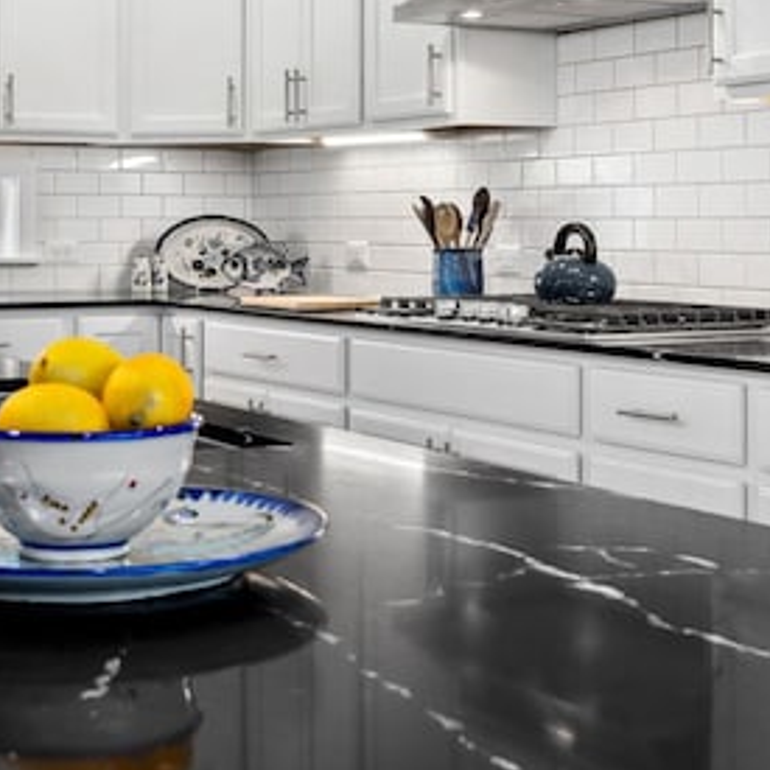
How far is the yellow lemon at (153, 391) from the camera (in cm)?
103.5
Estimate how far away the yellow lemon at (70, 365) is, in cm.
106.9
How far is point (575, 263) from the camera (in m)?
3.832
